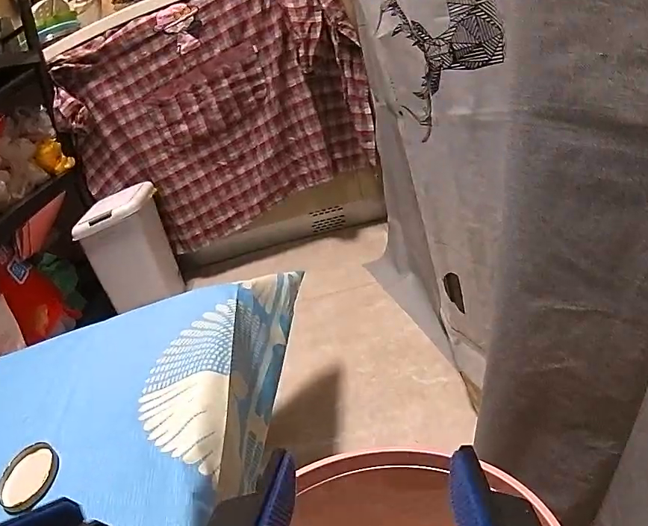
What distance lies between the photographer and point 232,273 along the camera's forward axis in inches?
52.14

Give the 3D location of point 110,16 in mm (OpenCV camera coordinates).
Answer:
(-573, -683, 1001)

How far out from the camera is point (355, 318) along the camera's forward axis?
0.979 meters

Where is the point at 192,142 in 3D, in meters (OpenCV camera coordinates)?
(-0.349, -0.331, 1.167)

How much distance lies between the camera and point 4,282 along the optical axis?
82.5 cm

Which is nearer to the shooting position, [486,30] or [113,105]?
[486,30]

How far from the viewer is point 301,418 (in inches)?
29.74

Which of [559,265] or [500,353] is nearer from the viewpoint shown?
[559,265]

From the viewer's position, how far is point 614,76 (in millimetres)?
183

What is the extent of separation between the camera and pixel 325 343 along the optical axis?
36.46 inches

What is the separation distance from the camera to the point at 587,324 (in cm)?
24.4

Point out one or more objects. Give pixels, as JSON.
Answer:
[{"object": "pink bin", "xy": [528, 496]}]

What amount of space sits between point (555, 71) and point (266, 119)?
1.029 m

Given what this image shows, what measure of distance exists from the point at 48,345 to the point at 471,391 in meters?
0.614

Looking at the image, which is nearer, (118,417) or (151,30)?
(118,417)

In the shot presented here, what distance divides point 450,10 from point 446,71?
0.065m

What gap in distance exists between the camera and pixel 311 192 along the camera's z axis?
1.324m

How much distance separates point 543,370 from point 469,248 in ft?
0.736
